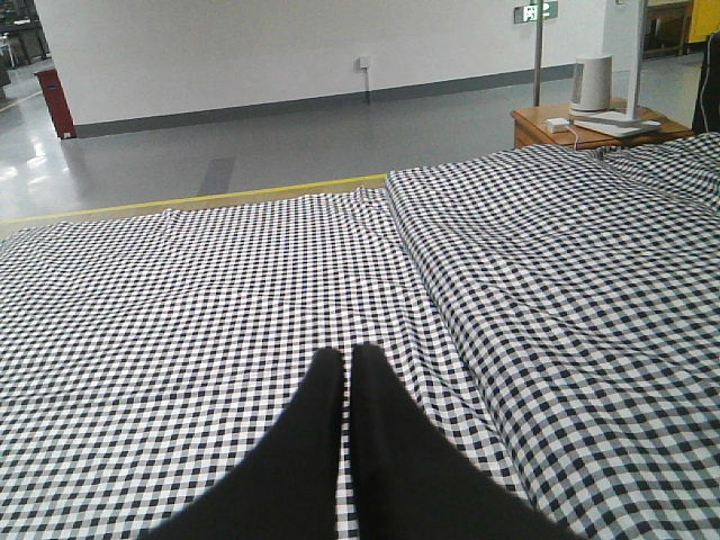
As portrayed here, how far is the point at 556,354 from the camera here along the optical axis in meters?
0.686

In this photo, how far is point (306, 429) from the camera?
9.3 centimetres

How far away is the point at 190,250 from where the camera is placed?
4.180 ft

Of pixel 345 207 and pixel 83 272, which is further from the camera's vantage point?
pixel 345 207

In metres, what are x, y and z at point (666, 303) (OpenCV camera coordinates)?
(0.419, 0.076, 0.739)

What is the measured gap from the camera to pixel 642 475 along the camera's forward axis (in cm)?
51.4

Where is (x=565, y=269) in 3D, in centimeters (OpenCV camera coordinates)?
(33.6, 3.7, 86.6)

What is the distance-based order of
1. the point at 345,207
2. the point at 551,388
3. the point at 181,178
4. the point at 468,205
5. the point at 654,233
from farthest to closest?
the point at 181,178
the point at 345,207
the point at 468,205
the point at 654,233
the point at 551,388

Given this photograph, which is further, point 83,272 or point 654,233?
point 83,272

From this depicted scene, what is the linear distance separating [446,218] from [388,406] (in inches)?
41.59

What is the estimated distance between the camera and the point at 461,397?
74.3 cm

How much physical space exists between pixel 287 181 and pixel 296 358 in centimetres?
241.7

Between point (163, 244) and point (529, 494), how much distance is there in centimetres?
100.2

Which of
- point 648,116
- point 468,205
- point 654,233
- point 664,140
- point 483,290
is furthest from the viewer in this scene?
point 648,116

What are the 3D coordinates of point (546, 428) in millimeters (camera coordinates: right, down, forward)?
(210, 194, 595)

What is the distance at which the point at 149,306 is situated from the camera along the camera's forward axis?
105.9 centimetres

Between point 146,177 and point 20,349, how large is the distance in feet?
9.060

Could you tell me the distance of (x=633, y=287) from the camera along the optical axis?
785 mm

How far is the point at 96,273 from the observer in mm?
1221

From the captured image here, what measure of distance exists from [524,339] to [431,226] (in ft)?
1.379

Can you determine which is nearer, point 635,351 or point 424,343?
point 635,351

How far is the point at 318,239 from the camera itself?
4.089 ft

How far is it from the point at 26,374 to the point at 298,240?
1.906 feet
